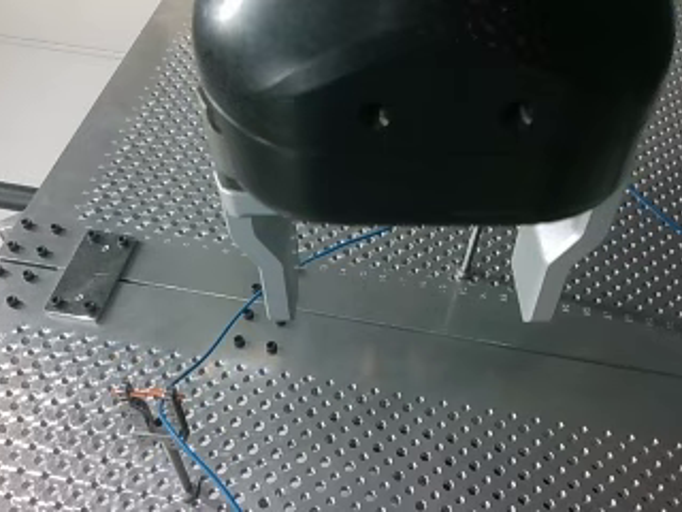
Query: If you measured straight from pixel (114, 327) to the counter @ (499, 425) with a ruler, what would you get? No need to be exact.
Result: 35 cm
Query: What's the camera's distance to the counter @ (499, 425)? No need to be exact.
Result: 54 cm
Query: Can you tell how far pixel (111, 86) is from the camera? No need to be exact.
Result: 80 cm
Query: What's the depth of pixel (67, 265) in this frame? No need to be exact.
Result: 63 cm
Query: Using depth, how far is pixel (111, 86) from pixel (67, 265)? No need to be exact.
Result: 28 cm
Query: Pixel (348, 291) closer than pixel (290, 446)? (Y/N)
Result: N
